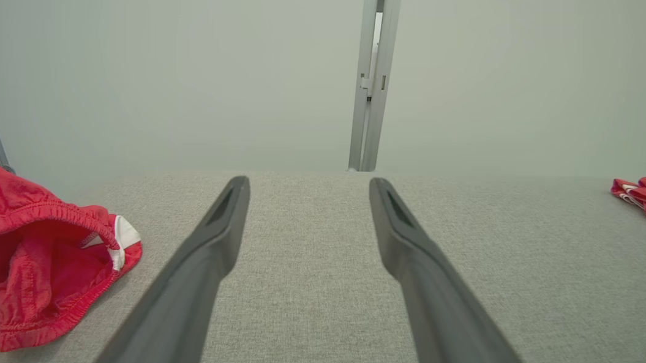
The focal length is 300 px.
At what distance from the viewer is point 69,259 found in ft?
0.87

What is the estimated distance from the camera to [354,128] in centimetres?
82.9

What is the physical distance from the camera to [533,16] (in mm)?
728

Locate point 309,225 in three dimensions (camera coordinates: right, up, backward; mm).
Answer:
(-17, -54, -372)

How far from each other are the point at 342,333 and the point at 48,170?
1.01 meters

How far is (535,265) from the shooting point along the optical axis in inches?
13.19

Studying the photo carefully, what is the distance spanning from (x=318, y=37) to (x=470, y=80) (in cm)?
40.6

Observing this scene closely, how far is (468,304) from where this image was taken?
68 mm

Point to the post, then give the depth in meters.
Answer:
(370, 82), 0.778 meters

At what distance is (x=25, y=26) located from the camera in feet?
2.08

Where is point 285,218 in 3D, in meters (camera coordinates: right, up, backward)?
(-0.049, -0.048, -0.383)

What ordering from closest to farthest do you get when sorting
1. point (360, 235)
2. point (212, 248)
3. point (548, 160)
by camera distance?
1. point (212, 248)
2. point (360, 235)
3. point (548, 160)

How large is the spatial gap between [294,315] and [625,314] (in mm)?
308

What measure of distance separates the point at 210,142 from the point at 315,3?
0.45 m

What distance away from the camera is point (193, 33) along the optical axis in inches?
27.03

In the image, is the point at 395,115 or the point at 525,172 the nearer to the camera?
the point at 395,115

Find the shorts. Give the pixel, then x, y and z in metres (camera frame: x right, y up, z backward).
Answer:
(13, 253), at (-0.260, -0.062, -0.223)

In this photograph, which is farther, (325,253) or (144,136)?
(144,136)

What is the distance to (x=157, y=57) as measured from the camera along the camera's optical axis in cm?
70.0
